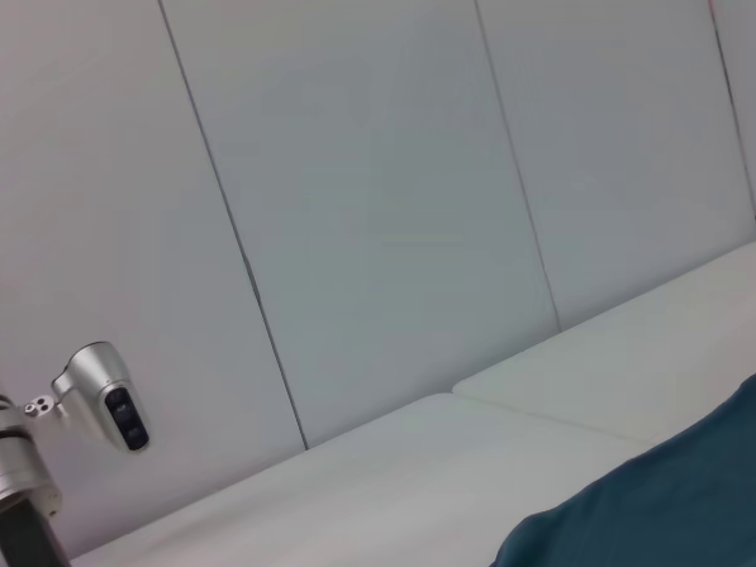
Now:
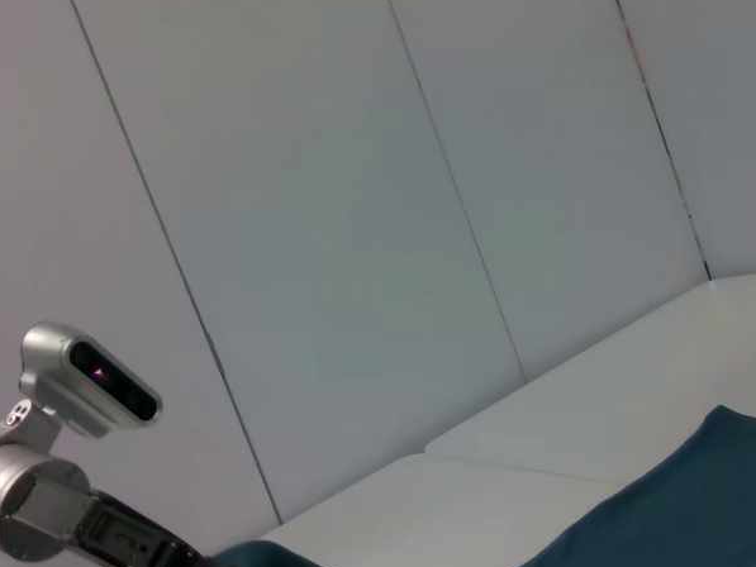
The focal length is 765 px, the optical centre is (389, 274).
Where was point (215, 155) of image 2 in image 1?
[262, 77]
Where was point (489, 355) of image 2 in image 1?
[524, 299]
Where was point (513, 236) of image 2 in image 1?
[560, 180]
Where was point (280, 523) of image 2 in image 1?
[306, 448]
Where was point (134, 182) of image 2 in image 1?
[180, 101]
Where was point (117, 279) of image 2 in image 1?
[159, 198]
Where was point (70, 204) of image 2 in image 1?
[115, 119]
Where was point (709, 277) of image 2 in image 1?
out of view
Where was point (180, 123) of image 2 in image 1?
[228, 42]
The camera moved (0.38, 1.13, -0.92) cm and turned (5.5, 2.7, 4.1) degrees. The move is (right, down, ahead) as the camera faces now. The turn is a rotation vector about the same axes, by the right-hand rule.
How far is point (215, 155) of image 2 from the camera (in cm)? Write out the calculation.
Same point in image 1: (262, 77)
Lens distortion: small
Without the rotation = (262, 77) rotated by (-5.5, -2.7, -4.1) degrees = (216, 163)
Disparity in y = 163 - 155 = 8 px, too small to triangulate
Depth ~ 87.6 cm
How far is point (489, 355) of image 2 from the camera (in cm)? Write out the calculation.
Same point in image 1: (524, 299)
Lens distortion: small
Without the rotation = (524, 299) rotated by (-5.5, -2.7, -4.1) degrees = (492, 364)
Disparity in y = 364 - 355 = 9 px, too small to triangulate
Depth ~ 103.2 cm
